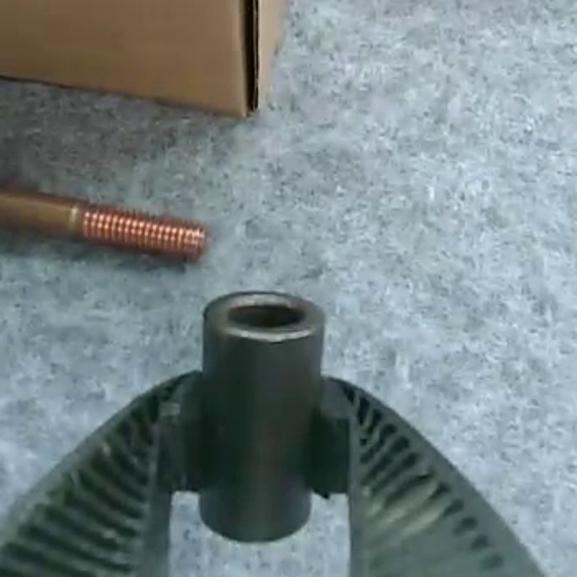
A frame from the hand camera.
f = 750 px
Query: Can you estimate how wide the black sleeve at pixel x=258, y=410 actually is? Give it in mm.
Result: approximately 17 mm
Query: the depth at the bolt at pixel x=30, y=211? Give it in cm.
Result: approximately 16.3 cm
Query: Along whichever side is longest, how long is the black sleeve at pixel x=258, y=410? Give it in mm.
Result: approximately 38 mm
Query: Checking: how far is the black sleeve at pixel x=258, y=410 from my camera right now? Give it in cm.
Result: approximately 11.0 cm
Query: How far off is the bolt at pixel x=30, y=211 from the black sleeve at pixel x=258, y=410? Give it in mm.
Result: approximately 82 mm
